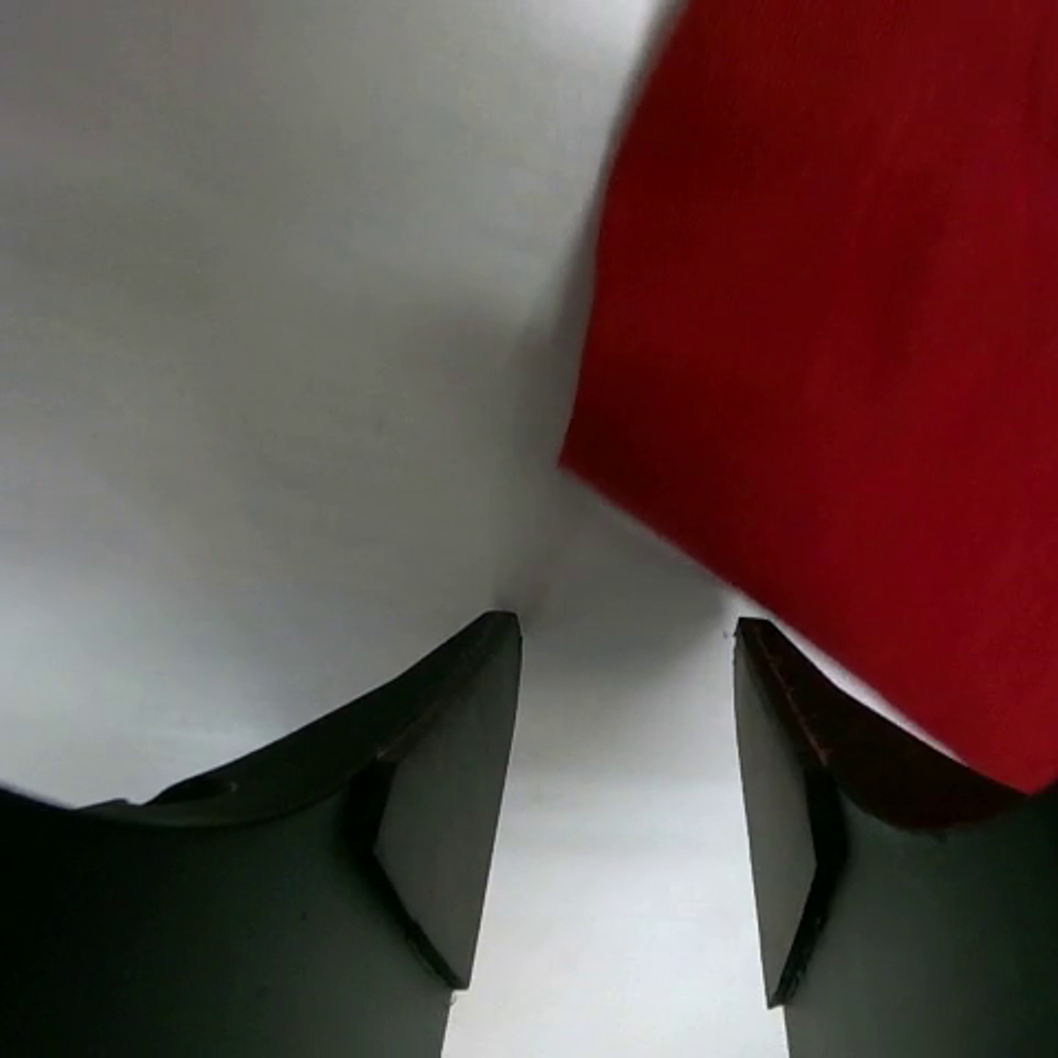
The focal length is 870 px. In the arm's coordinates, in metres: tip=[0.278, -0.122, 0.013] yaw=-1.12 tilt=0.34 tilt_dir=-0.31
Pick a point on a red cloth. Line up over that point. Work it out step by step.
Red cloth: pixel (981, 342)
Where the gripper would land: (617, 619)
Error right in the image ≈ 0.058 m
Error up in the image ≈ 0.046 m
Image right, in the arm's axes = (cos(yaw), sin(yaw)) = (cos(-1.12), sin(-1.12)) = (0.436, -0.900)
Image up, in the arm's axes = (-sin(yaw), cos(yaw)) = (0.900, 0.436)
Move = error right × image right + error up × image up = 0.058 × (0.436, -0.900) + 0.046 × (0.900, 0.436) = (0.067, -0.032) m
Goal = tip + move = (0.278, -0.122) + (0.067, -0.032) = (0.345, -0.154) m
Distance to move = √(0.067² + (-0.032)²) = 0.074 m
Lined up before the move (within 0.02 m)? 0.074 ≥ 0.02, so no
